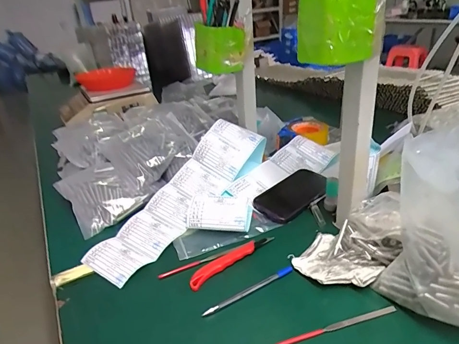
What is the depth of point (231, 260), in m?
0.512
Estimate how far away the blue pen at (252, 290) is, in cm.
46.4
